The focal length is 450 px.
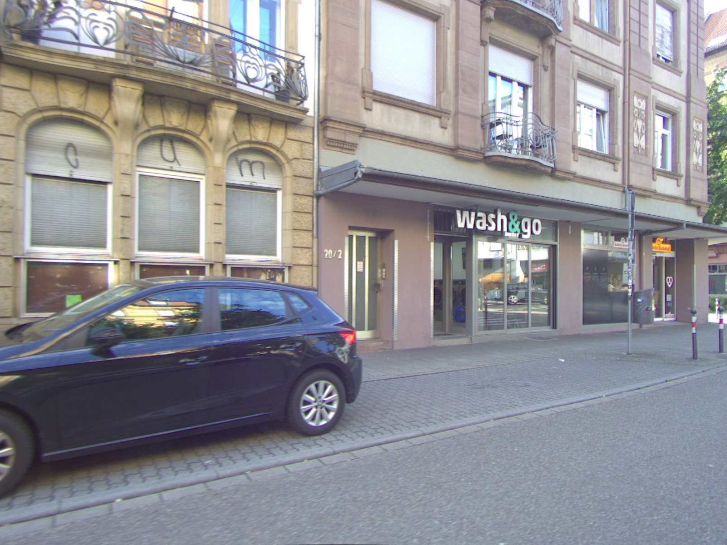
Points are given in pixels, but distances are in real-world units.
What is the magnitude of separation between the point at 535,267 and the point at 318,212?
23.6 feet

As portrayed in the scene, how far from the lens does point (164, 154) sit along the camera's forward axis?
23.6 ft

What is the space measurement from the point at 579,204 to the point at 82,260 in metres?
10.5

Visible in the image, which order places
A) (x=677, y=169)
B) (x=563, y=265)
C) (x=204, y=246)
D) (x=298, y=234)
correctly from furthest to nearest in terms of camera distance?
(x=677, y=169), (x=563, y=265), (x=298, y=234), (x=204, y=246)

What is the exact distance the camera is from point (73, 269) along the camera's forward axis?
623 centimetres

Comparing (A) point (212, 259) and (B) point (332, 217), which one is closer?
(A) point (212, 259)

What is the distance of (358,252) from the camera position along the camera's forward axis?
10.1m

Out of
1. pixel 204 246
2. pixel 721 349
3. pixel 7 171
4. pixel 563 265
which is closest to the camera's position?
pixel 7 171

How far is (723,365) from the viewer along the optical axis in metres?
8.01

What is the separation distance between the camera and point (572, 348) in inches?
375

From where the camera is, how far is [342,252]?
8.57 metres

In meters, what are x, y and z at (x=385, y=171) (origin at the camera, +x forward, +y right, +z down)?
(7.77, 0.36, -1.67)

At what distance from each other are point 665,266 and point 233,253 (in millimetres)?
16356

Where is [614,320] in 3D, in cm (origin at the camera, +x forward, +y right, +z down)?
(1375, 746, 137)

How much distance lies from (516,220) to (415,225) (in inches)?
105

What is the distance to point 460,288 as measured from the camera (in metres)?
12.7

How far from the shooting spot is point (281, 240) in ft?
26.5

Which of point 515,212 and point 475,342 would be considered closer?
point 475,342

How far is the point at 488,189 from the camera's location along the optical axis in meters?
9.15

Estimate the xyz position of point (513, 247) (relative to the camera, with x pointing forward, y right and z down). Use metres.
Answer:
(13.98, 4.59, -0.73)

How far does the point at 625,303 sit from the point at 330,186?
6461 millimetres

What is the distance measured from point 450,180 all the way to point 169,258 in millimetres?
5129

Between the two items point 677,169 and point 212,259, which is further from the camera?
point 677,169
